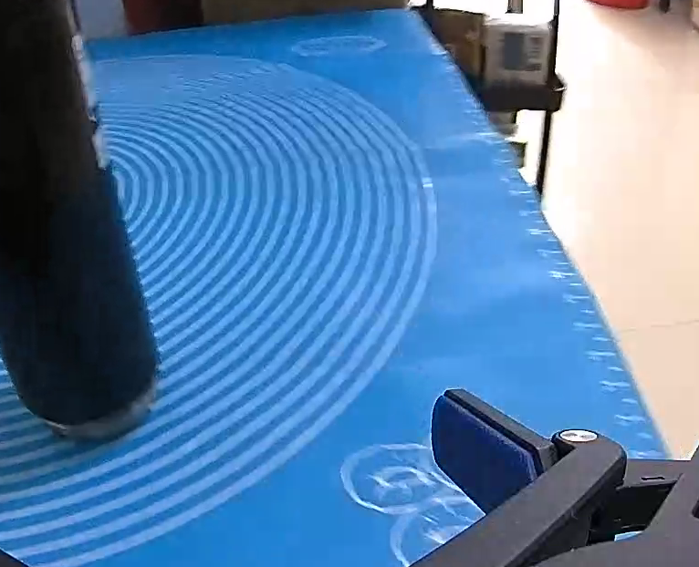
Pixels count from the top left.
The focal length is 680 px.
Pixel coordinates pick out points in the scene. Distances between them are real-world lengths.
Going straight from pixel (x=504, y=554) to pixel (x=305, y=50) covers 605mm.
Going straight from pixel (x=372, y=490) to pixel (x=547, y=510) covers 189mm.
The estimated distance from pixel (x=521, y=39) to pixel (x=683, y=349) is 519mm.
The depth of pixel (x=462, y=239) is 381mm.
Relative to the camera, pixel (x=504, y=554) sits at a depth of 69mm.
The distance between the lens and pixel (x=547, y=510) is 78mm.
